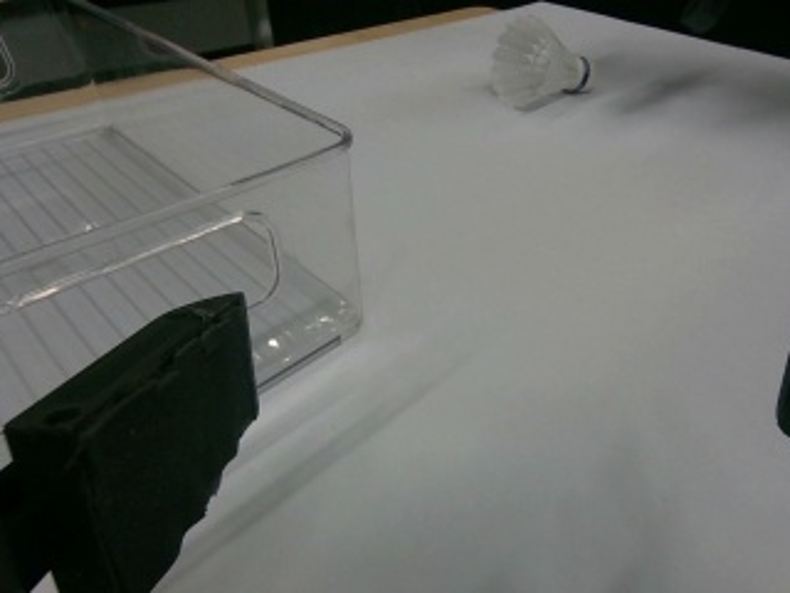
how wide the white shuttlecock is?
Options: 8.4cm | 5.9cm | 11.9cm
5.9cm
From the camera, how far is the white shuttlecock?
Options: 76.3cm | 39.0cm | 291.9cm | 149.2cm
39.0cm
